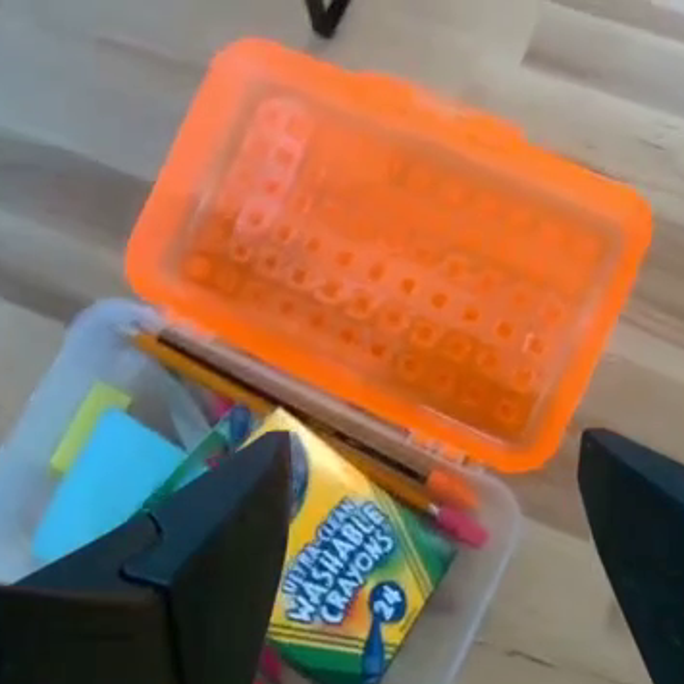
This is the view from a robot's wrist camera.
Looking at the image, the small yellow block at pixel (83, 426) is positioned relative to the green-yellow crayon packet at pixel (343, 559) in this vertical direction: up.
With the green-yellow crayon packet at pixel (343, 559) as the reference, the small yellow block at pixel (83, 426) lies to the left in the picture.
